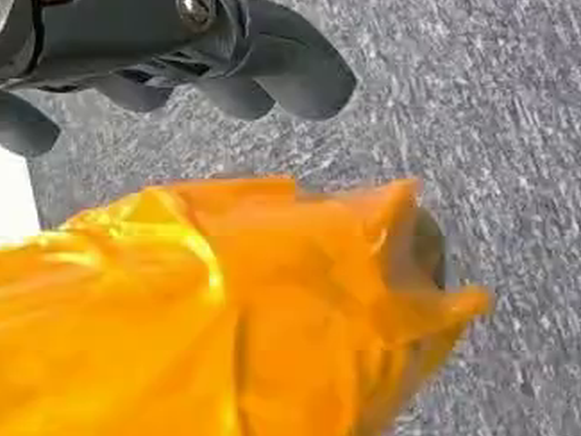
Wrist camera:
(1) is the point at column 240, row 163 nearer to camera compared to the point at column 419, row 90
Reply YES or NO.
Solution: NO.
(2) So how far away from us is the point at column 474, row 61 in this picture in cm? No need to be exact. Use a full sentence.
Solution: The distance between the lens and the point at column 474, row 61 is 61 cm.
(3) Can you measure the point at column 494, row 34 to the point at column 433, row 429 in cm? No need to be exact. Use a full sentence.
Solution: The direct distance between the point at column 494, row 34 and the point at column 433, row 429 works out to 30 cm.
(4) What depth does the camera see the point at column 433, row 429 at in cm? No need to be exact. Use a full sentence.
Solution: The distance from the camera to the point at column 433, row 429 is 62 cm.
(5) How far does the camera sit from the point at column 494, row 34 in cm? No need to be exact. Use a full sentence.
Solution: Relative to the camera, the point at column 494, row 34 sits at a depth of 59 cm.
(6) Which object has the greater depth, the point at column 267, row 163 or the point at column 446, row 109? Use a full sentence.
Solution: In terms of distance to the camera, between the point at column 267, row 163 and the point at column 446, row 109 the larger belongs to the point at column 267, row 163.
